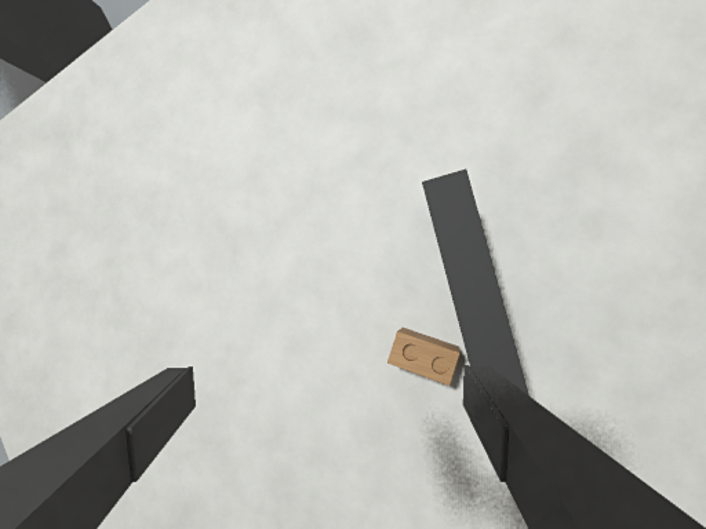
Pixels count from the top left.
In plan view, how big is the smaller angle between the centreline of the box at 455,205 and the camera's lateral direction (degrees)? About 76°.
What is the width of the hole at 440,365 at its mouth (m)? About 0.018 m.
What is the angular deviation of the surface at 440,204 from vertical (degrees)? About 90°.
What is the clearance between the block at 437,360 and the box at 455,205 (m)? About 0.006 m.
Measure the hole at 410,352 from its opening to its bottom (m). About 0.008 m.
